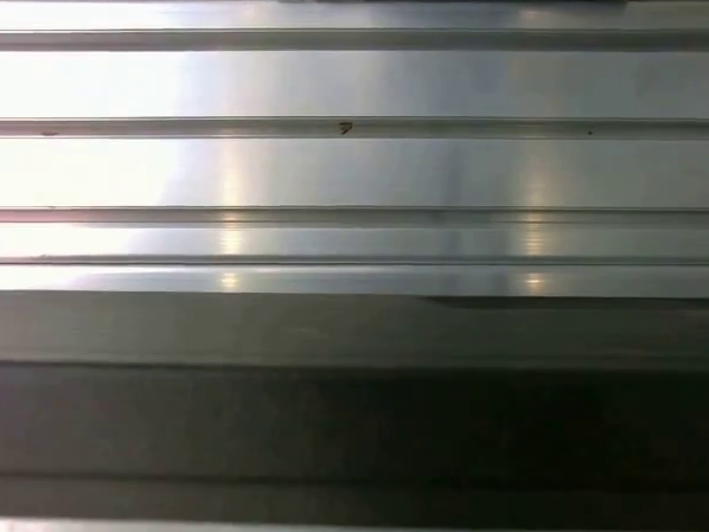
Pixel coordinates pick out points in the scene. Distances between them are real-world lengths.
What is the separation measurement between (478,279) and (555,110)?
8.4 cm

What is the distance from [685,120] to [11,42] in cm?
30.3

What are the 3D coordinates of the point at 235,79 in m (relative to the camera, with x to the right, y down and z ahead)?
(-0.054, -0.084, 0.212)

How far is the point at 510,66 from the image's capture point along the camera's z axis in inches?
8.39

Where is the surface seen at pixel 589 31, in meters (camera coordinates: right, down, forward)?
(0.106, -0.106, 0.211)

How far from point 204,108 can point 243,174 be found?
34mm

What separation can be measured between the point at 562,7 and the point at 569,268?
0.118 meters

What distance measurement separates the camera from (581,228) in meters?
0.218

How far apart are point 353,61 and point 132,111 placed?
4.00 inches

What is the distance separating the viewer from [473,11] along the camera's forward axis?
8.38 inches

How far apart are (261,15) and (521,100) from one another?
0.123m

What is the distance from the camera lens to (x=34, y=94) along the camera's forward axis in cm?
20.4

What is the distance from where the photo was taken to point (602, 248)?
0.713 ft

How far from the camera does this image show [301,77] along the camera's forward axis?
0.699 feet

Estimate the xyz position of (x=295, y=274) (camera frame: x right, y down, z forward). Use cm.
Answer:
(-2.7, 0.4, 22.0)

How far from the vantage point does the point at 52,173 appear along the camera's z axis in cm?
21.2

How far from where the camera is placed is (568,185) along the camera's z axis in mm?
216

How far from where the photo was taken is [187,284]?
21.8 cm
